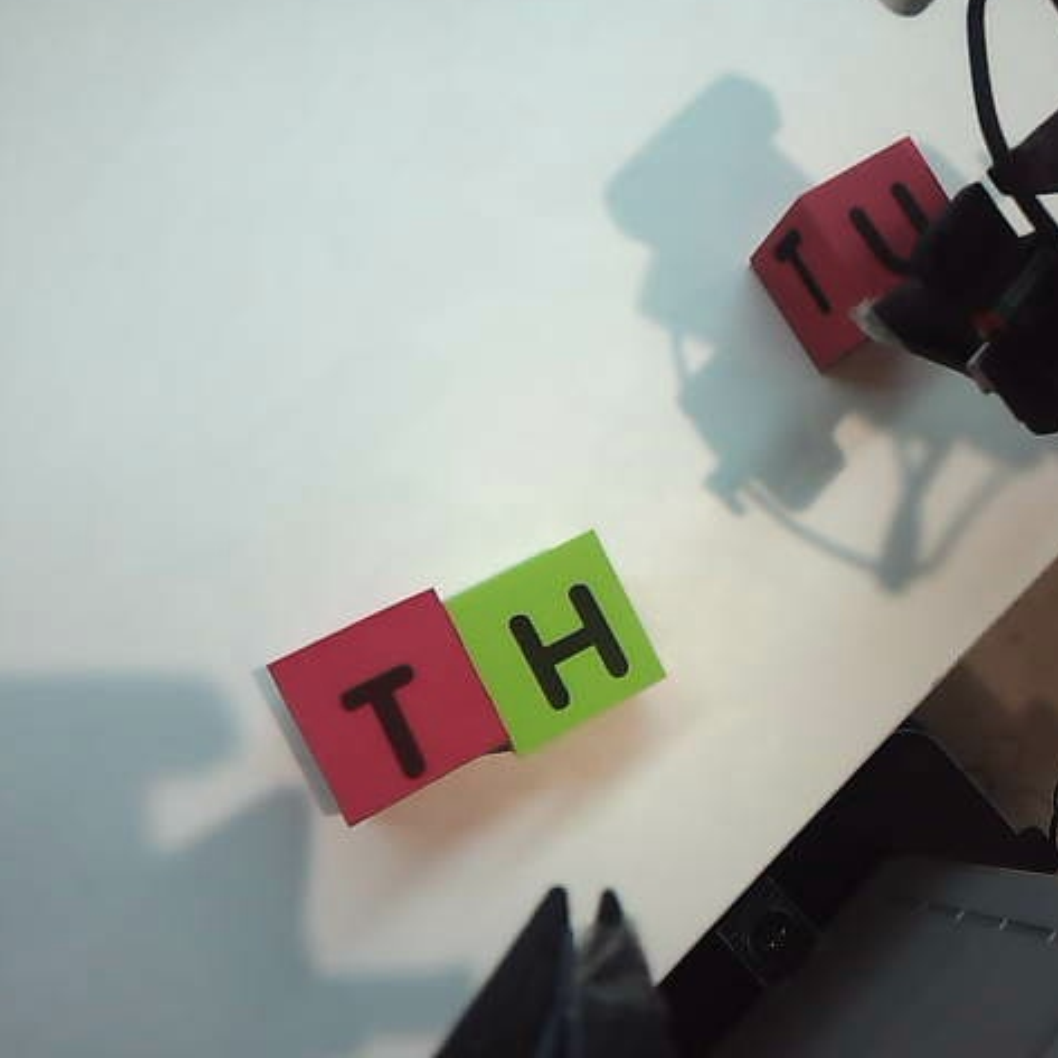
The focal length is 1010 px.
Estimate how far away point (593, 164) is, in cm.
38.9
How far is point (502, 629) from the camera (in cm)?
30.2
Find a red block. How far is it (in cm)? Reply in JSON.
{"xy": [835, 251], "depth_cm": 34.6}
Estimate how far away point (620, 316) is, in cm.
38.0
